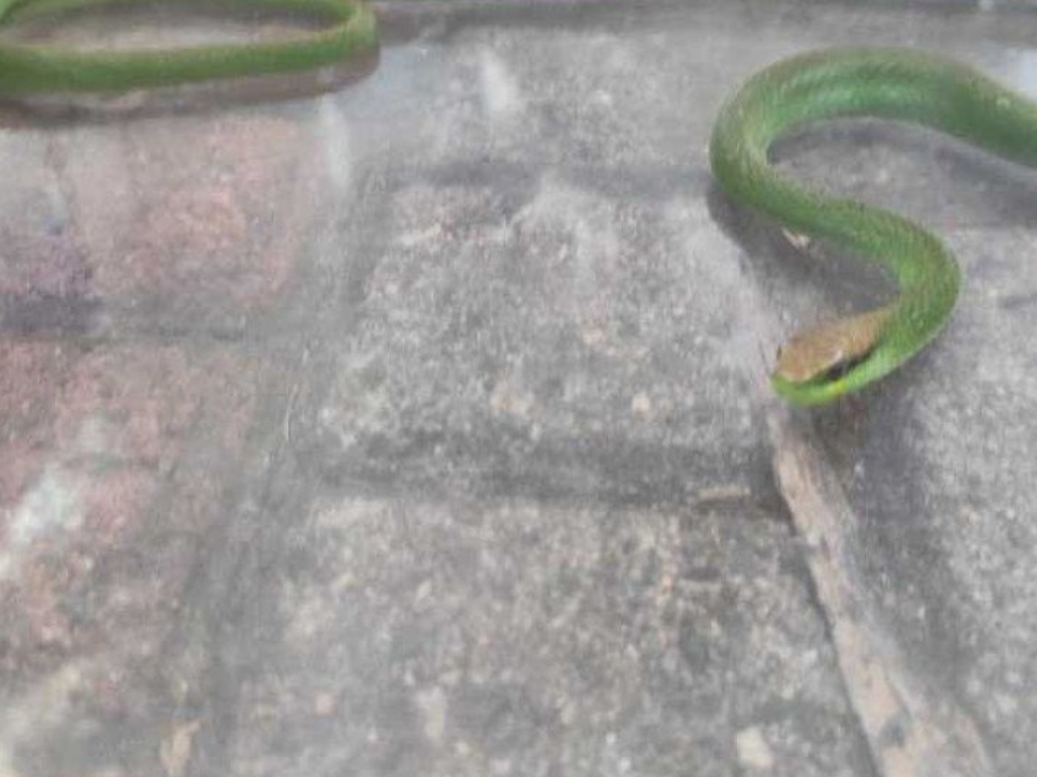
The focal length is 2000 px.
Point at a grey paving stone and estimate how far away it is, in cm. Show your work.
Location: (545, 350)
Endpoints: (349, 342), (749, 359)
Apparent size = sqrt((749 - 349)^2 + (359 - 342)^2) = 400 px
Actual size: about 11.0 cm
Distance = focal length * actual size / apparent size = 2000 * 11.0 / 400 = 55.0 cm
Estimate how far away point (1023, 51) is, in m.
0.686
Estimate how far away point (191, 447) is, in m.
0.515
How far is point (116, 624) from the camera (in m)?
0.469
